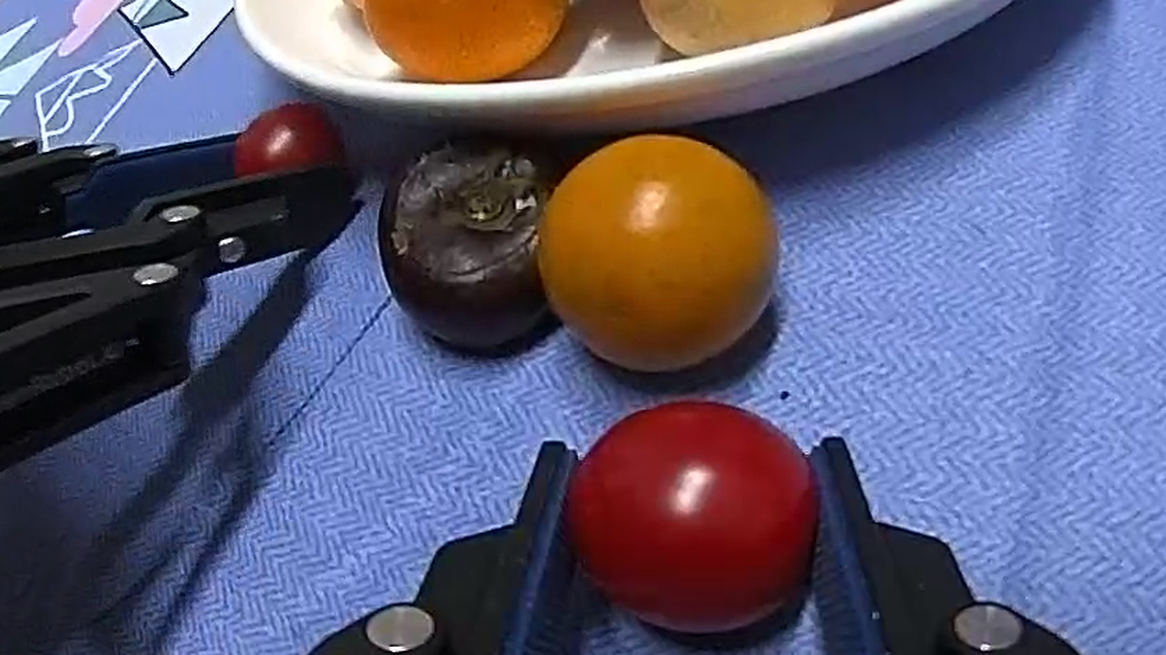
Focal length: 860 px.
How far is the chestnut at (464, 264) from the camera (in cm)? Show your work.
Real size: about 4.0 cm
Edges: (459, 352), (472, 140)
Size in pixels = sqrt((472 - 459)^2 + (352 - 140)^2) = 212 px
Distance from the camera = focal length * real size / size in pixels = 860 * 4.0 / 212 = 16.2 cm
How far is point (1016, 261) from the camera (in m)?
0.145
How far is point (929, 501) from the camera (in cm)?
12.3
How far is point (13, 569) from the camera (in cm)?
14.5
